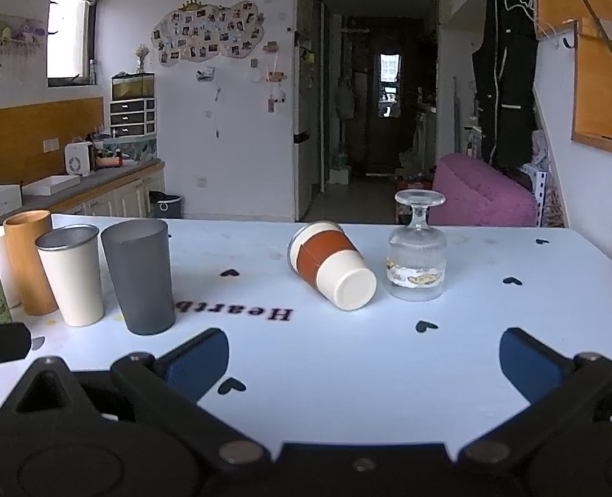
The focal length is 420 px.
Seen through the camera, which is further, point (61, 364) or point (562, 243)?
point (562, 243)

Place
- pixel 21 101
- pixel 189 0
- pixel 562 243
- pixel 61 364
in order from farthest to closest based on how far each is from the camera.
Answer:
pixel 189 0
pixel 21 101
pixel 562 243
pixel 61 364

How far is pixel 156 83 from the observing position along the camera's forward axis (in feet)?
9.694

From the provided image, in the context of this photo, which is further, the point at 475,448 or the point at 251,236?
the point at 251,236

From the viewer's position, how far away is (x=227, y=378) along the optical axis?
366 millimetres

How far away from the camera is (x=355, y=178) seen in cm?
449.9

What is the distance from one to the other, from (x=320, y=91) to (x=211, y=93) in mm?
1166

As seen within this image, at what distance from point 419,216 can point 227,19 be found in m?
2.853

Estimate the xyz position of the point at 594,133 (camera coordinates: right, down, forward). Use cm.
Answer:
(56.5, -22.7, 66.5)

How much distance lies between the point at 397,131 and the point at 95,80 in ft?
10.331

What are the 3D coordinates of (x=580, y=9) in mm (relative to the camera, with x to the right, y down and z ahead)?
(657, -594, 745)

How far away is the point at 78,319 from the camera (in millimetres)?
439

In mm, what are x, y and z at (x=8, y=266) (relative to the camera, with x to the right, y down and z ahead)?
(-394, 29, 449)

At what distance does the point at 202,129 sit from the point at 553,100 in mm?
2667

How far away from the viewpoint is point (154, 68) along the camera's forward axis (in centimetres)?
291.9

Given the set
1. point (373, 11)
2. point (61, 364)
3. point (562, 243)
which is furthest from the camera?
point (373, 11)

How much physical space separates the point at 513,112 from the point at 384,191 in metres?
3.020

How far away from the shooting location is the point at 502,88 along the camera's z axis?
1.037 metres

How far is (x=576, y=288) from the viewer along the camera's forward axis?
18.72 inches

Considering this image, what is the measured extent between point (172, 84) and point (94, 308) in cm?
292.1

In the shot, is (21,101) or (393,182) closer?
(21,101)

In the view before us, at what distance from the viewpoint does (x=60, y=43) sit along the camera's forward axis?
2.528 m

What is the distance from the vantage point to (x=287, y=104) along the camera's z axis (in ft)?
9.360
